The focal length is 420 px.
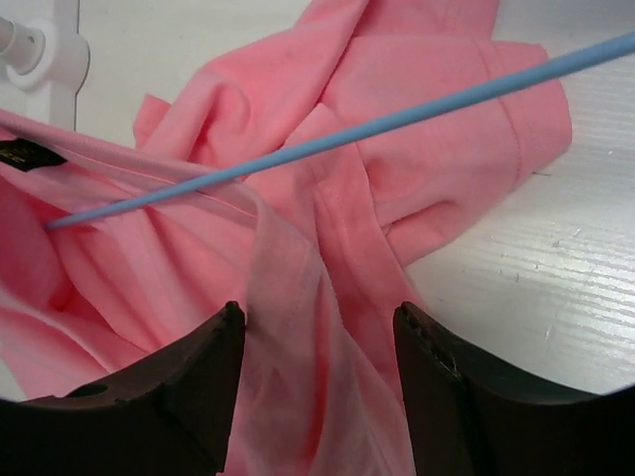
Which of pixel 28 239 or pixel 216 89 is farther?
pixel 216 89

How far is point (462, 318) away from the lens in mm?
171

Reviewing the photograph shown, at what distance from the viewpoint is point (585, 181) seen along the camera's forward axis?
159 mm

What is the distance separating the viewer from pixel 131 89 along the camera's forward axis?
292 millimetres

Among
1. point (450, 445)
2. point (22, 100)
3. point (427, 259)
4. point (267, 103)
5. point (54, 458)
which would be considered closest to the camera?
point (54, 458)

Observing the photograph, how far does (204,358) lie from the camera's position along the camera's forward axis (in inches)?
3.78

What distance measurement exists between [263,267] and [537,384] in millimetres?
88

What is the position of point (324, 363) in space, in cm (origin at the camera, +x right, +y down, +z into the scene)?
(0.2, 4.4, 14.4)

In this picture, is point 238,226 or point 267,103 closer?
point 238,226

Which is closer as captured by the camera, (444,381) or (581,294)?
(444,381)

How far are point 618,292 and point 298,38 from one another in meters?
0.173

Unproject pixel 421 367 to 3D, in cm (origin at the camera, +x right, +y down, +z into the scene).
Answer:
(2.7, 3.4, 10.7)

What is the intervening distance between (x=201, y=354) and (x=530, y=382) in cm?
6.9

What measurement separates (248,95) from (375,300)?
0.120 m

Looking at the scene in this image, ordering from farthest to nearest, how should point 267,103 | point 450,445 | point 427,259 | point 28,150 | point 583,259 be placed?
1. point 267,103
2. point 427,259
3. point 583,259
4. point 28,150
5. point 450,445

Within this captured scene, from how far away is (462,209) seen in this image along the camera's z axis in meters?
0.167

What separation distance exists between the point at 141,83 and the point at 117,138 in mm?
41

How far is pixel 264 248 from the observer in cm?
13.8

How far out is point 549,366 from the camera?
15.4cm

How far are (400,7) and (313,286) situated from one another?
14.9 cm

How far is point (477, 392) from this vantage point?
7.1 centimetres

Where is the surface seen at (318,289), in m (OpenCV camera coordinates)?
(0.000, 0.018, 0.144)

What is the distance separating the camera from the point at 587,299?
152 millimetres
